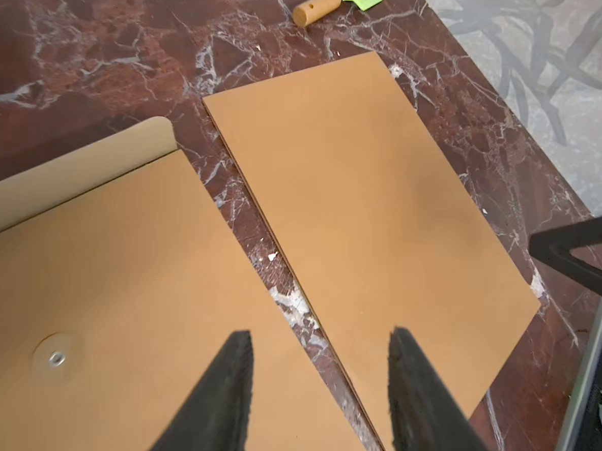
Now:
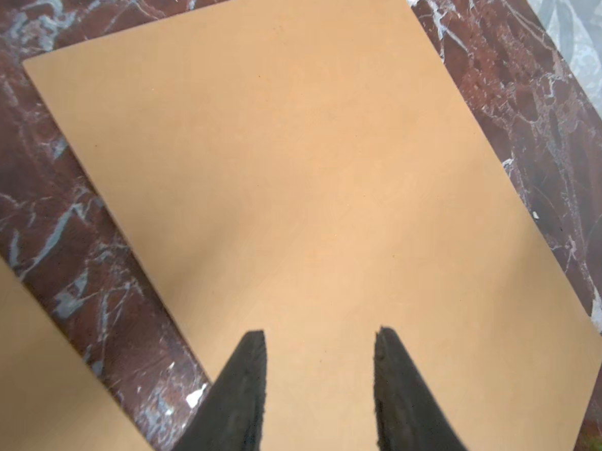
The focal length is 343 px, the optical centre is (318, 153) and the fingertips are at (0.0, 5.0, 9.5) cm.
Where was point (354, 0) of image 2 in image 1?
[358, 74]
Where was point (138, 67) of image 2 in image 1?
[249, 104]
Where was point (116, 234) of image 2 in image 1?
[238, 176]
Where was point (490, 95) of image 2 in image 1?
[451, 133]
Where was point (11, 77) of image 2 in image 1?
[197, 104]
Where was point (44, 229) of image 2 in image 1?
[210, 168]
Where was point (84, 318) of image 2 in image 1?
[225, 209]
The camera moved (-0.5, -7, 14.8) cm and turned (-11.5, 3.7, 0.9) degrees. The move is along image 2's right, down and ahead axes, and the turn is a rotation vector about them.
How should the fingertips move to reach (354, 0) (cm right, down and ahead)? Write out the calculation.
In image 1: (358, 74)
Lens distortion: small
With the camera's turn undone = (358, 74) rotated by (11.5, -3.7, -0.9) degrees = (336, -3)
Disparity in x = 336 − 354 = -18 px
Pixels from centre = 336 − 318 = 18 px
Depth = (focal length × move right − pixels from centre × move ahead) / disparity = (343 × (-0.5) − 18 × 14.8) / (-18) = (-171.5 − 266.4) / (-18) = -437.9 / (-18) = 24.3 cm
Right of the camera ≈ 2.5 cm
Down from the camera ≈ -10.2 cm
From the fingertips = (right, down, depth) − fingertips = (2.5, -10.2, 24.3) − (0.0, 5.0, 9.5) = (2.5, -15.2, 14.8) cm
Would closing now pinch that exact spot? no
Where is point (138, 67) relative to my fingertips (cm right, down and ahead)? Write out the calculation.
In image 1: (249, 104)
Lens distortion: small
With the camera's turn undone = (249, 104) rotated by (11.5, -3.7, -0.9) degrees = (220, 31)
Disparity in x = 220 − 138 = 82 px
Pixels from centre = 220 − 318 = -98 px
Depth = (focal length × move right − pixels from centre × move ahead) / disparity = (343 × (-0.5) − (-98) × 14.8) / 82 = (-171.5 − (-1450.4)) / 82 = 1278.9 / 82 = 15.6 cm
Right of the camera ≈ -8.2 cm
Down from the camera ≈ -3.7 cm
From the fingertips = (right, down, depth) − fingertips = (-8.2, -3.7, 15.6) − (0.0, 5.0, 9.5) = (-8.2, -8.7, 6.1) cm
Would closing now pinch that exact spot? no
